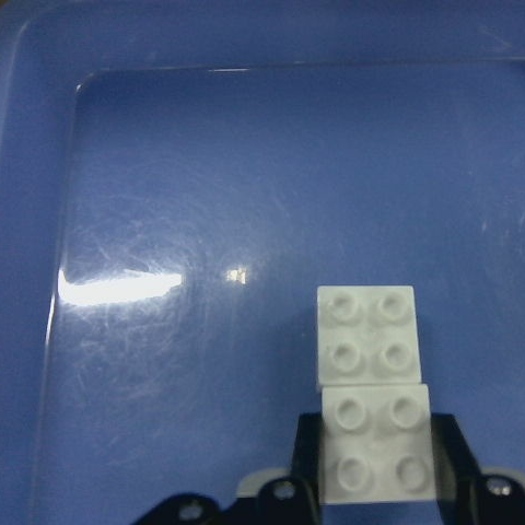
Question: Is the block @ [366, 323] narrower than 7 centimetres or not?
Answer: yes

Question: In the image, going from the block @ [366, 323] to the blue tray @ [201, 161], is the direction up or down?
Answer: up

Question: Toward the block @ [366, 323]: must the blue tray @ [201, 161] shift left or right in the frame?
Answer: right

